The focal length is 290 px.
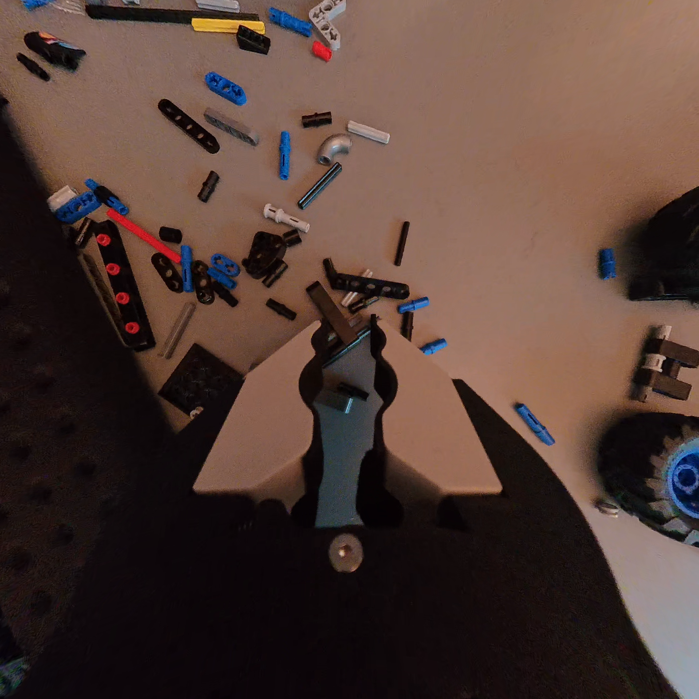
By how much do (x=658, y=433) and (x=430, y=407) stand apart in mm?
126

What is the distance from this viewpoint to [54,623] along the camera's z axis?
0.423 feet

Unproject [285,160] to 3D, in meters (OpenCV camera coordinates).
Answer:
(-0.034, -0.101, 0.156)

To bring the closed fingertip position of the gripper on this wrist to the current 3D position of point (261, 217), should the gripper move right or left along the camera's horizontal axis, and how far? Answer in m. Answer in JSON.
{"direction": "left", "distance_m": 0.049}

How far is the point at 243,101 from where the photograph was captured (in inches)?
6.33

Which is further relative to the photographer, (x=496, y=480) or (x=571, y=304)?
(x=571, y=304)

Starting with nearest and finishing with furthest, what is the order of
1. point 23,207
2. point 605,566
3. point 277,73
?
point 605,566 → point 23,207 → point 277,73

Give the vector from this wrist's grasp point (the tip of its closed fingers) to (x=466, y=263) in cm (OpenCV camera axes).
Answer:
(6.3, -3.2, 0.6)

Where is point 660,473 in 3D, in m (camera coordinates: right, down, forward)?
(0.133, 0.053, 0.125)

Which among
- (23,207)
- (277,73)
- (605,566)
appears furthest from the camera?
(277,73)

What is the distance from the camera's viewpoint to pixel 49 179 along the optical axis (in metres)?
0.162

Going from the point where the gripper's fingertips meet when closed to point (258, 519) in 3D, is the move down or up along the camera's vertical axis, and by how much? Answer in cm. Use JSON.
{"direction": "down", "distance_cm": 4.8}

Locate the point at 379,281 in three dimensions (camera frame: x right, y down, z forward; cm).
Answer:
(1.6, -3.5, 15.3)

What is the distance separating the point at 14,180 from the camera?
5.69 inches

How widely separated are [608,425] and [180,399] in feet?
0.729

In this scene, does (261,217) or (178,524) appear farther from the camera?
(261,217)

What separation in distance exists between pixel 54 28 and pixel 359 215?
0.670 ft

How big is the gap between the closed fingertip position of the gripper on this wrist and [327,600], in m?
0.121

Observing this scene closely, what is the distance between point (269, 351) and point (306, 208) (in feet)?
0.264

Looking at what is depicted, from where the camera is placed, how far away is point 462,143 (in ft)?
0.530

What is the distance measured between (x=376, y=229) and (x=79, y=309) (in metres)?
0.155

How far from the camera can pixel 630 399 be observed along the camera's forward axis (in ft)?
0.502

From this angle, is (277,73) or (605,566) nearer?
(605,566)

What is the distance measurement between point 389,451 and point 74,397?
0.490ft

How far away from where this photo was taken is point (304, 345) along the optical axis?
111 mm

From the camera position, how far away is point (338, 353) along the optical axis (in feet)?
0.493

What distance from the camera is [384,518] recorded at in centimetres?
15.0
